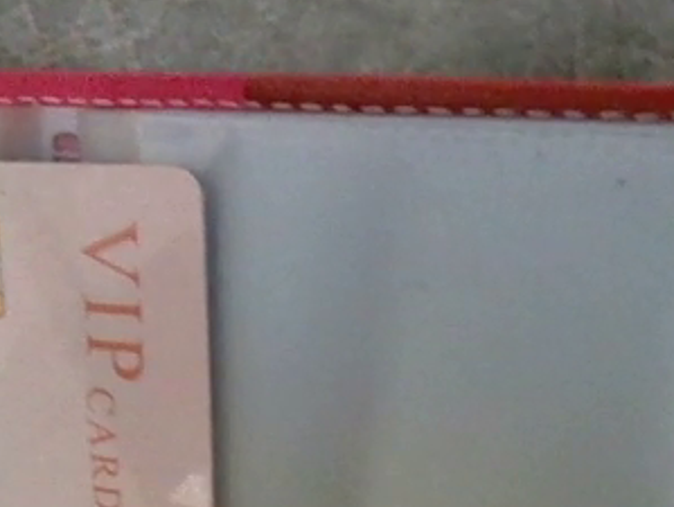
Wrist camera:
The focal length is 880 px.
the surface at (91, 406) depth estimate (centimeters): 9.5
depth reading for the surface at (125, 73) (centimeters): 9.1
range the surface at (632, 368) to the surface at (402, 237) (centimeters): 2.4
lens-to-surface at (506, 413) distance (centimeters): 8.4
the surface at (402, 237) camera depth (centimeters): 8.4
